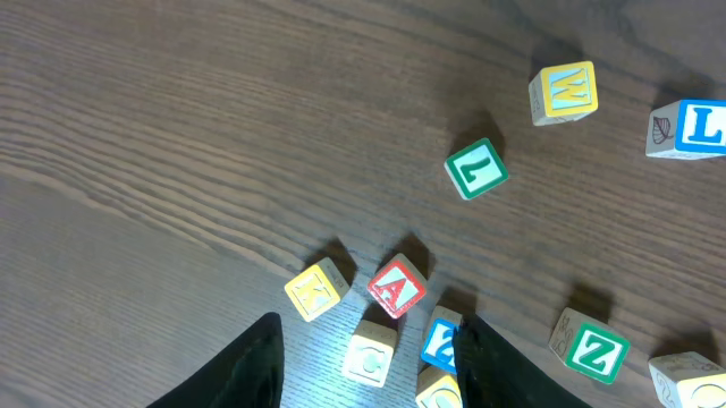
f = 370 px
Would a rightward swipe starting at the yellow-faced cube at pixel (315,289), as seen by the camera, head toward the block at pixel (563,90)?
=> yes
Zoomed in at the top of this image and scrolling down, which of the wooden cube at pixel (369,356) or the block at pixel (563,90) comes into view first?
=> the block
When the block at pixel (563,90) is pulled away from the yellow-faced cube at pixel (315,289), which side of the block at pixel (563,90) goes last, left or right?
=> left
